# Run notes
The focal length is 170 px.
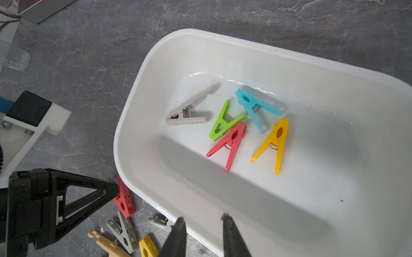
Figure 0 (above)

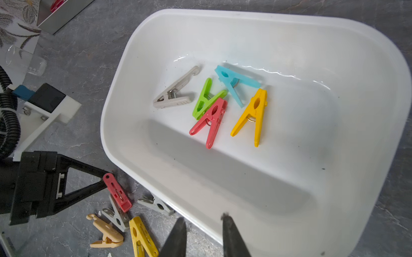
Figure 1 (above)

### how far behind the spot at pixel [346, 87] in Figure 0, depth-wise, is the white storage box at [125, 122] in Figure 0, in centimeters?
4.5

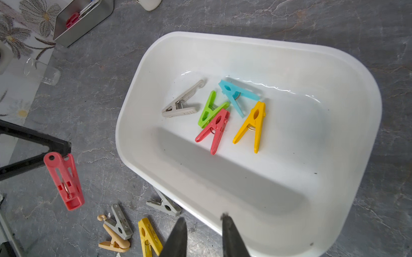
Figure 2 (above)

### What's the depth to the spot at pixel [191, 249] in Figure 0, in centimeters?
20.4

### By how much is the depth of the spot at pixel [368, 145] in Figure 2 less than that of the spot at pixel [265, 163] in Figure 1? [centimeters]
6.1

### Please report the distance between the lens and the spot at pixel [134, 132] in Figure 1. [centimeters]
21.8

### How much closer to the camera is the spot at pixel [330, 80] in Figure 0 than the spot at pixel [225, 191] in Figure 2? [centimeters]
6.6

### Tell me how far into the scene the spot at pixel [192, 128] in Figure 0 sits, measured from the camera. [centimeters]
22.3

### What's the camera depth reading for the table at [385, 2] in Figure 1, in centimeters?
16.1

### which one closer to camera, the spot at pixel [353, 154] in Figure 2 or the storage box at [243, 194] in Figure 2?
spot at pixel [353, 154] in Figure 2

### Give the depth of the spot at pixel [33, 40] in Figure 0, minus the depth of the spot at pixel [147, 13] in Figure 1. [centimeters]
9.0

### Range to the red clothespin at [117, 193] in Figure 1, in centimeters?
23.5

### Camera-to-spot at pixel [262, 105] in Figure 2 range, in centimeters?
19.7

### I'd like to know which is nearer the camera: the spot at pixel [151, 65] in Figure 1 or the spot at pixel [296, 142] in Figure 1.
spot at pixel [296, 142] in Figure 1

